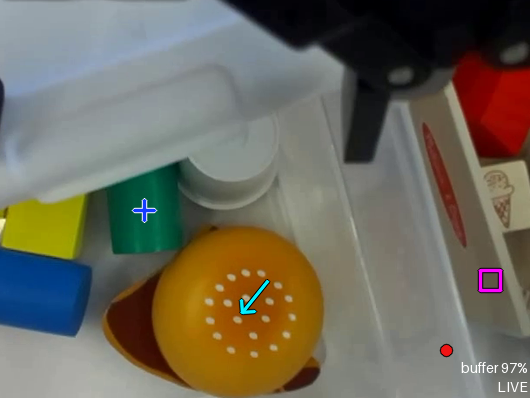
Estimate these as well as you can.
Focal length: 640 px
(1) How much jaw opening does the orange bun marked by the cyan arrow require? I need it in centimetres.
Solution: 7.0
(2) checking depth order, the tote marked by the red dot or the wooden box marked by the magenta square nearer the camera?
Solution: tote
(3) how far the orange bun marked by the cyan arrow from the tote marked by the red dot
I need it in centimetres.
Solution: 8.7
